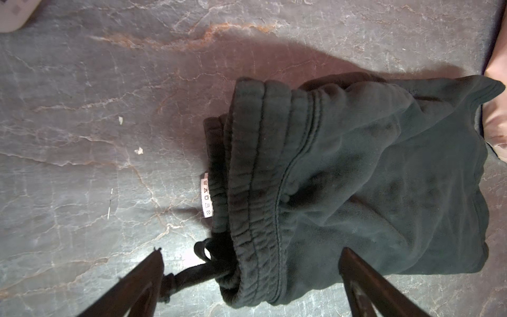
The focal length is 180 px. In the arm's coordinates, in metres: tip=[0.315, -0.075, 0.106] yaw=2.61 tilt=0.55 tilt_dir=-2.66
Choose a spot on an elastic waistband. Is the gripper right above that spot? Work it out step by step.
Elastic waistband: at (254, 219)
Where the gripper would land: (235, 234)
Gap right in the picture ≈ 0.014 m
Gap up in the picture ≈ 0.008 m
Picture right, in the arm's axes = (cos(yaw), sin(yaw)) = (cos(2.61), sin(2.61)) = (-0.862, 0.507)
Picture up, in the arm's axes = (-sin(yaw), cos(yaw)) = (-0.507, -0.862)
Move = gap right × picture right + gap up × picture up = 0.014 × (-0.862, 0.507) + 0.008 × (-0.507, -0.862) = (-0.016, 0.000) m
New position = tip + move = (0.315, -0.075) + (-0.016, 0.000) = (0.299, -0.075) m
Distance to move = √((-0.016)² + 0.000²) = 0.016 m
Lined up (within 0.02 m)? 0.016 < 0.02, so yes
